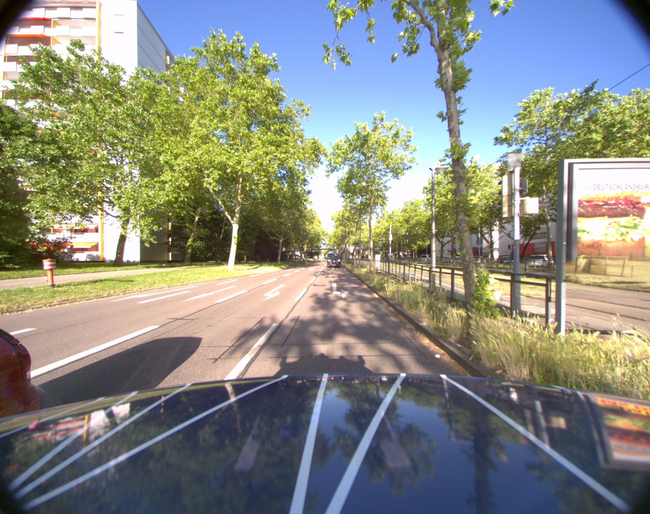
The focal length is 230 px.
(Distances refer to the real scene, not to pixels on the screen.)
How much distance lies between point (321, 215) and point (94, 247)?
57.3m

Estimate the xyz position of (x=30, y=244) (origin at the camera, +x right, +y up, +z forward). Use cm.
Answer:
(-1888, 94, 1456)

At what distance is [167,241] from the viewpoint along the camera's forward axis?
41.6 m

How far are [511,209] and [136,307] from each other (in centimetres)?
1243

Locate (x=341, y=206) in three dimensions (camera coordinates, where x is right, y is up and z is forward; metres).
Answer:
(1.84, 6.34, 27.16)

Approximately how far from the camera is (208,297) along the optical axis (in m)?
10.5

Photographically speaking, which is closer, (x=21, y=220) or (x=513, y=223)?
(x=513, y=223)

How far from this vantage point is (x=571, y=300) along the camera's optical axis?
10.5ft

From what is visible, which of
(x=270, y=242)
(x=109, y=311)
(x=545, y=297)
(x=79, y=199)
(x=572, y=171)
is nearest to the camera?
(x=572, y=171)

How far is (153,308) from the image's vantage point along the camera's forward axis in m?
8.38

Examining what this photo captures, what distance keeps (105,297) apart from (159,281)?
4.19 m

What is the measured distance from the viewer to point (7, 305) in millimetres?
7584

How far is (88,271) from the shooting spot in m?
16.6

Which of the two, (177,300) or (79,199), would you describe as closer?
(177,300)

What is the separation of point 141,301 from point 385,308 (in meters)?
9.96

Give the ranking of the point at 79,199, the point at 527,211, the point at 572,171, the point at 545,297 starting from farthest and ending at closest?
the point at 79,199 → the point at 527,211 → the point at 545,297 → the point at 572,171

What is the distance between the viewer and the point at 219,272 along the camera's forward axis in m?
20.3

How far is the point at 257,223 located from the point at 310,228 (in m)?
11.2

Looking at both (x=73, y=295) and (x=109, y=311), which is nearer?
(x=109, y=311)

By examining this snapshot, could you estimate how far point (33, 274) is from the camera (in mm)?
13672

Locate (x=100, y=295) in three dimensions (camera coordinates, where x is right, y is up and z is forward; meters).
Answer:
(-9.92, -1.55, 10.01)

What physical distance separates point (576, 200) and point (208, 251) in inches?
1598

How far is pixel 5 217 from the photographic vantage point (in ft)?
44.1
